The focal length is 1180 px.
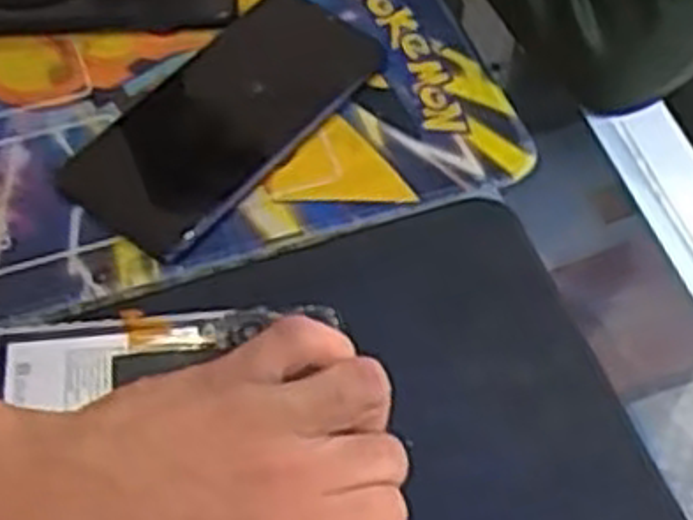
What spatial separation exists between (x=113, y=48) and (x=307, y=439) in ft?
0.86

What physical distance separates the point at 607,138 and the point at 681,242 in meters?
0.07

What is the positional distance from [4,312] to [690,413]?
1276mm

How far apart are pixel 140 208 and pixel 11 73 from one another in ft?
0.34

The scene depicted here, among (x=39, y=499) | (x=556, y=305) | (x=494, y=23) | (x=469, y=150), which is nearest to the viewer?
(x=39, y=499)

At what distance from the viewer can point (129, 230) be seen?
0.52m

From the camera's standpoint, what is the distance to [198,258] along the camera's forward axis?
512mm

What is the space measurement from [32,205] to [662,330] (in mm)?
603

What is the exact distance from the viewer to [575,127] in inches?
32.59

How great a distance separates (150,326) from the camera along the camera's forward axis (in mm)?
480

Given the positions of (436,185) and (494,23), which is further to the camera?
(494,23)

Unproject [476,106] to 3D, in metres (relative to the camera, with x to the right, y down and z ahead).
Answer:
(0.064, -0.075, 0.574)

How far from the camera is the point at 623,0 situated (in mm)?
523

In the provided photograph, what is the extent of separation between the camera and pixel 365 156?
0.55 metres

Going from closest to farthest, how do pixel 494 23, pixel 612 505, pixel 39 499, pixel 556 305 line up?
pixel 39 499 < pixel 612 505 < pixel 556 305 < pixel 494 23

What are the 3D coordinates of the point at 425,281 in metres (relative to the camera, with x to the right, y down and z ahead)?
(0.034, 0.009, 0.512)

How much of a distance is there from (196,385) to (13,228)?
165 millimetres

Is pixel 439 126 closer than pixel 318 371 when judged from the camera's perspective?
No

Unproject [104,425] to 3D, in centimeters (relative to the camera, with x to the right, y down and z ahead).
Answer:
(-7.8, 5.4, 38.4)

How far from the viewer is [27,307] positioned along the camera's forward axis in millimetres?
494

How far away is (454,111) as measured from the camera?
571 mm

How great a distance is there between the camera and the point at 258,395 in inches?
15.44

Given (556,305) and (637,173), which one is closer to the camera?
(556,305)
